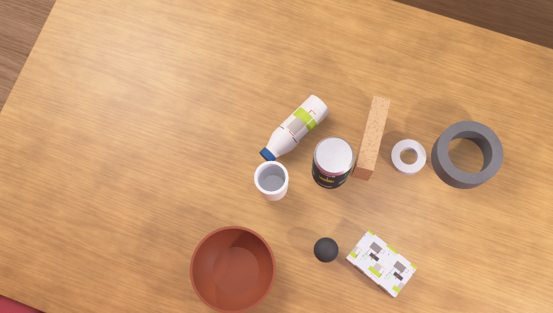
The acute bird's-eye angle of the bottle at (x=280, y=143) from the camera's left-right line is 45 degrees.
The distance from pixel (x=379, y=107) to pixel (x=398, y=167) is 0.12 metres.
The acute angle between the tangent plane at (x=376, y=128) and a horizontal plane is 0 degrees.
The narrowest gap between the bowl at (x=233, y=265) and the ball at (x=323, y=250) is 0.07 metres.
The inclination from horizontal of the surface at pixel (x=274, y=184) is 0 degrees.
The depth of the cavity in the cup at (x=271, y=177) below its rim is 0.08 metres.
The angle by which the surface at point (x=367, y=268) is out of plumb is 89 degrees.
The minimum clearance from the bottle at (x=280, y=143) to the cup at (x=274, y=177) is 0.01 metres.
